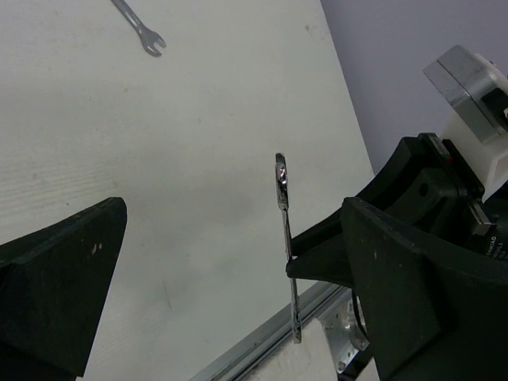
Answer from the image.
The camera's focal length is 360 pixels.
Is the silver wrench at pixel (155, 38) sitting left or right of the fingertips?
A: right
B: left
B
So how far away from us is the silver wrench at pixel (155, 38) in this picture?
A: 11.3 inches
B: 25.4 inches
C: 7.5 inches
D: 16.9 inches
D
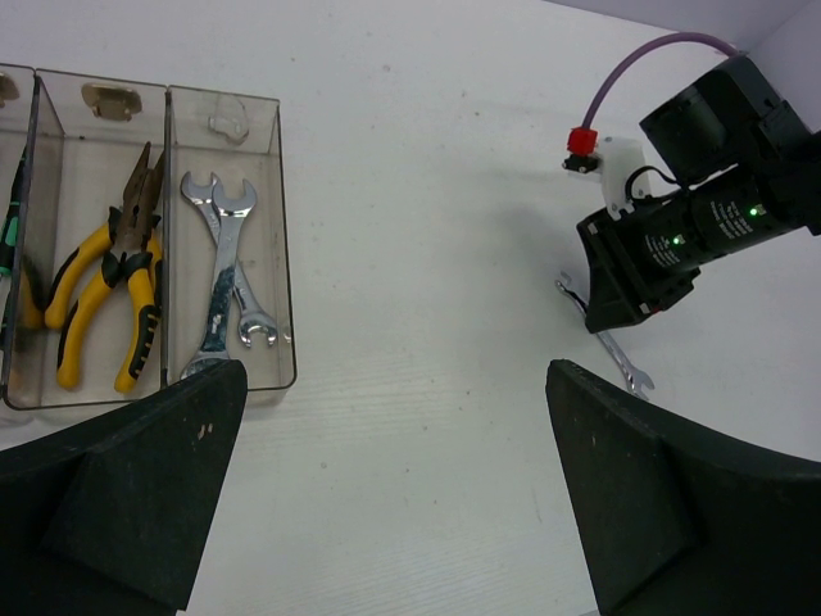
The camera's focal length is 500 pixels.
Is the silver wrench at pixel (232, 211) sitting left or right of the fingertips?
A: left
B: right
A
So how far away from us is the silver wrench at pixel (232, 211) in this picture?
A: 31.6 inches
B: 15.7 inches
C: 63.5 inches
B
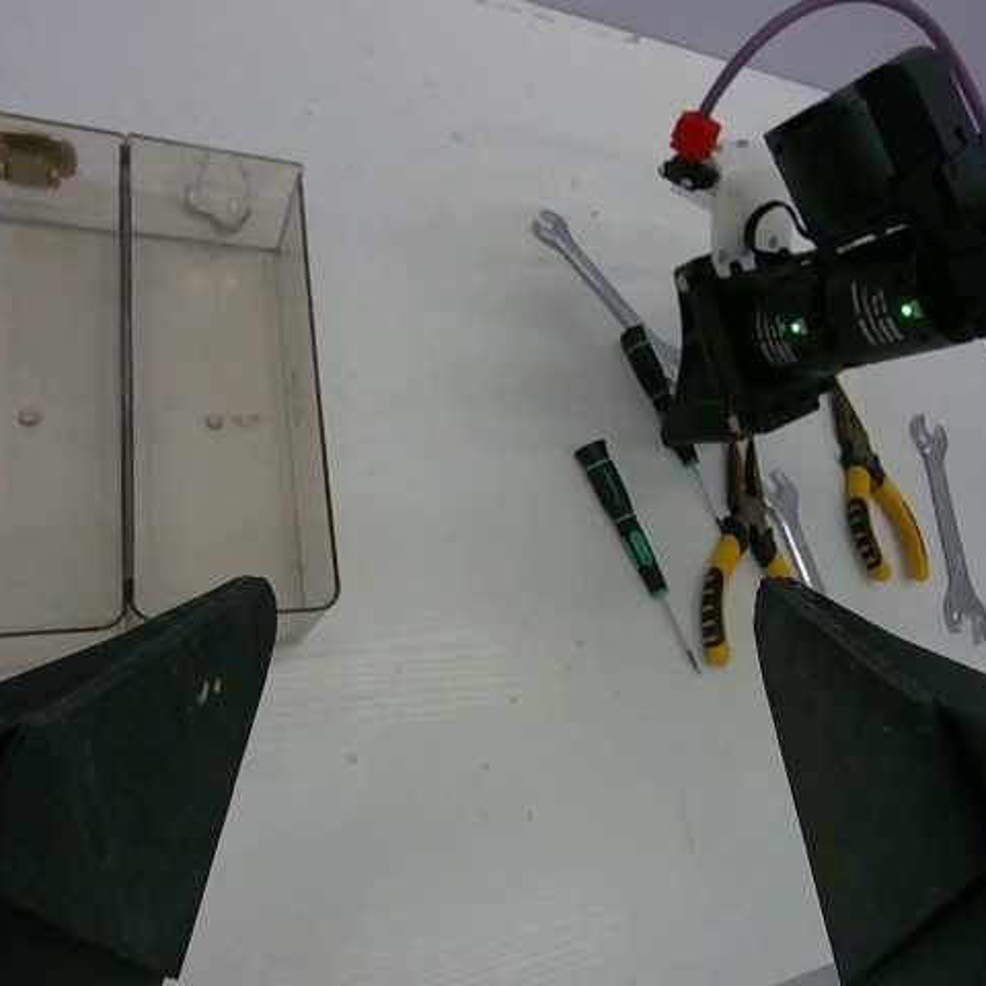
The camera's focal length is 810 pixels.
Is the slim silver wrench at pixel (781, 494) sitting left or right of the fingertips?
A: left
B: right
B
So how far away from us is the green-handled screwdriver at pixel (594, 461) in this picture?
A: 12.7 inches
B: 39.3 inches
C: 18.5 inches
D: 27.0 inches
C
